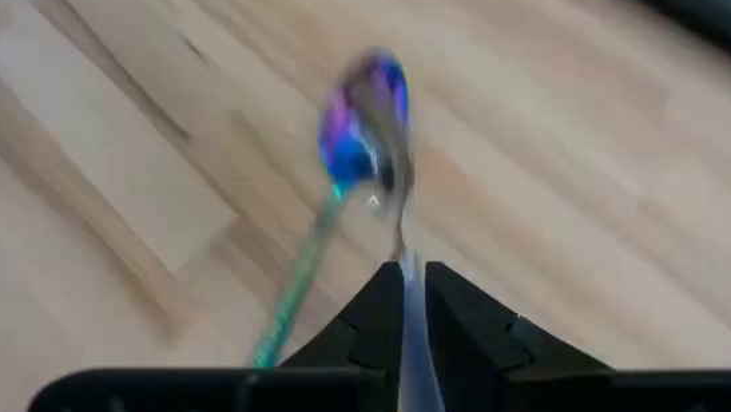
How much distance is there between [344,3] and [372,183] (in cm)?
12.3

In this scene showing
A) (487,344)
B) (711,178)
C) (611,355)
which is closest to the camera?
(487,344)

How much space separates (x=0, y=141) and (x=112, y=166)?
0.07 metres

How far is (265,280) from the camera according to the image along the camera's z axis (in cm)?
21.0

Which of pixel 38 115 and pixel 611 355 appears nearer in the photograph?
pixel 611 355

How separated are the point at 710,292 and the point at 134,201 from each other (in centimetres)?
28.7

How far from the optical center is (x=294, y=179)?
0.746 ft

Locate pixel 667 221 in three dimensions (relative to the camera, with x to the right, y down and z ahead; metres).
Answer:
(0.151, 0.008, 0.211)

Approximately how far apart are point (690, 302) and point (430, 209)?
5.05 inches

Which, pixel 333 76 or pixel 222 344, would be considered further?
pixel 333 76

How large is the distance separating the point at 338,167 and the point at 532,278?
108mm

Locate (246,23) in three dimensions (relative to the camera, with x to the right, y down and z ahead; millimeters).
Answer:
(-72, -111, 265)

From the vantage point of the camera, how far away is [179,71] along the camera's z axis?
0.25 meters

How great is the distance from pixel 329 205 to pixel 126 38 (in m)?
0.17

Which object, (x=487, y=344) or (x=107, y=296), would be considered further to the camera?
(x=107, y=296)

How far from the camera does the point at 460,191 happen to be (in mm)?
221

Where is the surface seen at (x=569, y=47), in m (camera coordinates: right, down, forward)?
(0.120, -0.093, 0.249)

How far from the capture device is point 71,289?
8.36 inches

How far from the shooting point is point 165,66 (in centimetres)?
25.6

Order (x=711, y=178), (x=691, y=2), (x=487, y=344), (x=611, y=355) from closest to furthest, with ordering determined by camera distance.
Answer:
(x=487, y=344)
(x=611, y=355)
(x=711, y=178)
(x=691, y=2)

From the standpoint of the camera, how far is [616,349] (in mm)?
191

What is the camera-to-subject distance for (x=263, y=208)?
223mm

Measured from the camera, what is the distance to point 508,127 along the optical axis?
233 millimetres
